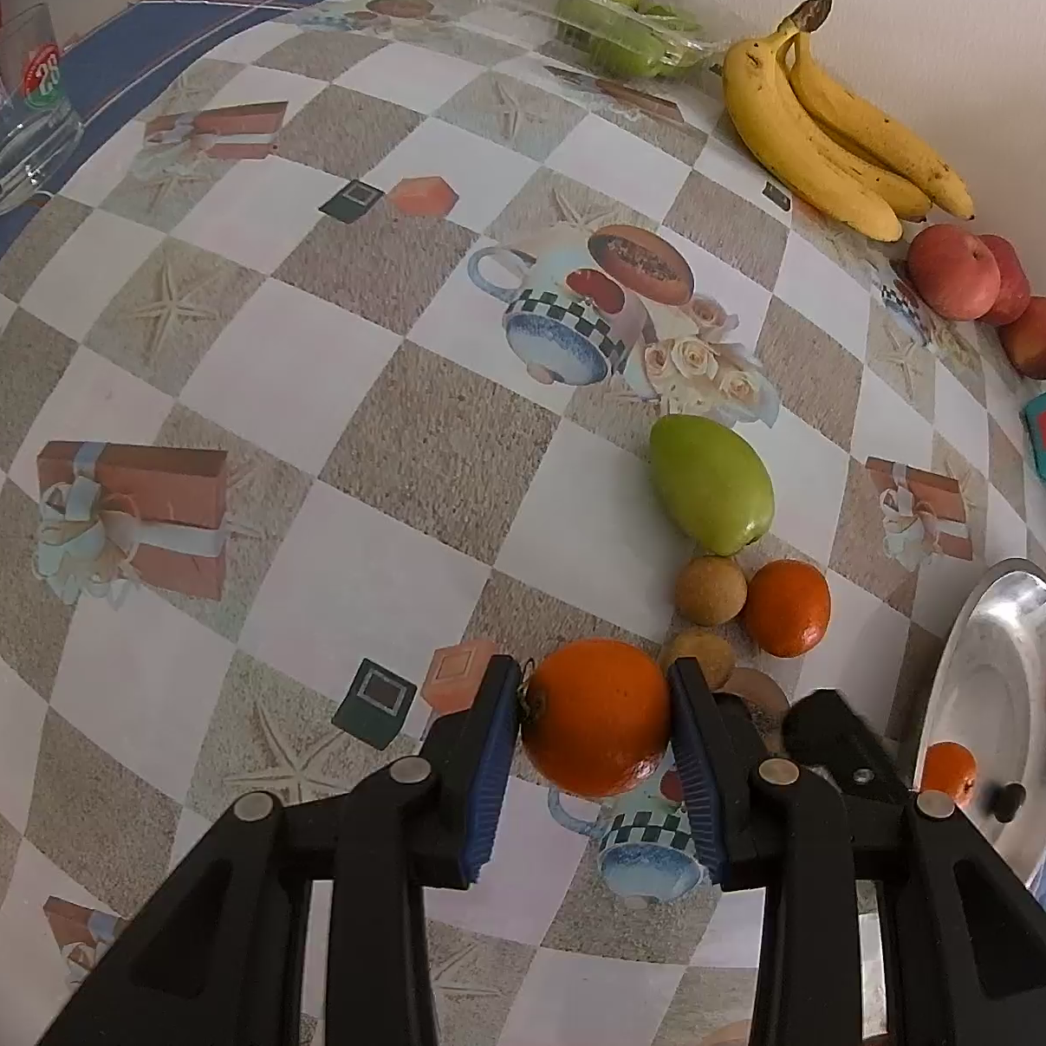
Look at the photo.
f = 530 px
**The green fruit at pixel <710, 477> less wide than 0.8 in? (yes/no)**
No.

**In the real world, how long is the green fruit at pixel <710, 477>? (in inches)**
2.0

**Give me the range from the camera to the green fruit at pixel <710, 477>. (in inches)**
6.7

**From the camera, how far is the orange at pixel <594, 707>? (in inches)**
4.0

